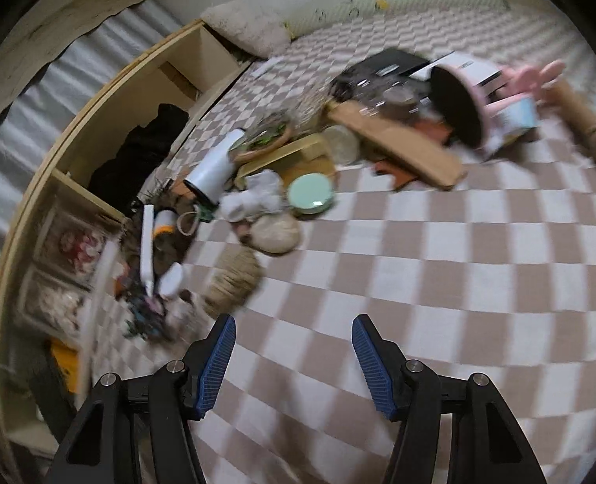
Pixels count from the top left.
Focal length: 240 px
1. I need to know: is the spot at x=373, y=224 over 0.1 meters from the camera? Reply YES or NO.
YES
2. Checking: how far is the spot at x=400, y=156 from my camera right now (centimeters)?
21.8 centimeters
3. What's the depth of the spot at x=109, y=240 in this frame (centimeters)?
49.5 centimeters
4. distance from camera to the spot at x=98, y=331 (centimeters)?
38.3 centimeters
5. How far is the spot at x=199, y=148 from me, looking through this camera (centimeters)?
51.5 centimeters
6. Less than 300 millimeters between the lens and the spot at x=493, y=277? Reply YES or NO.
YES
